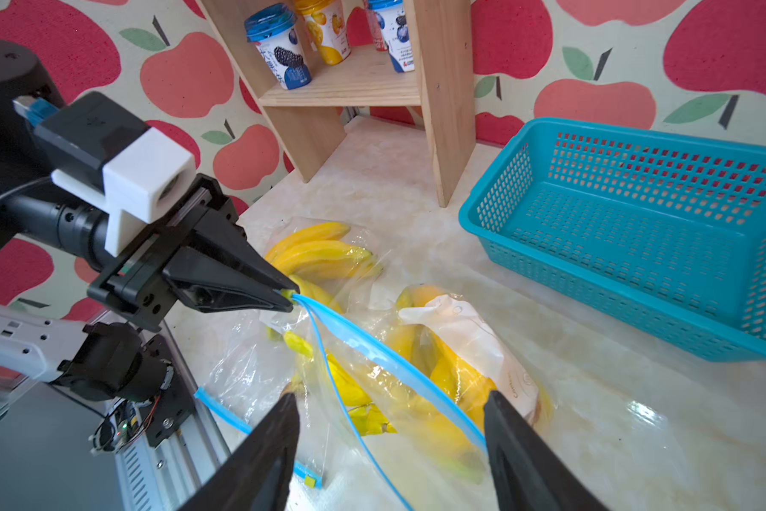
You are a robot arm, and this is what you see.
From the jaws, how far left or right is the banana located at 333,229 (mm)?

103 left

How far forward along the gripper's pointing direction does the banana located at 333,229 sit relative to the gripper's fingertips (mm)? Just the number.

412

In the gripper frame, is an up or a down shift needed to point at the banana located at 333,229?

down

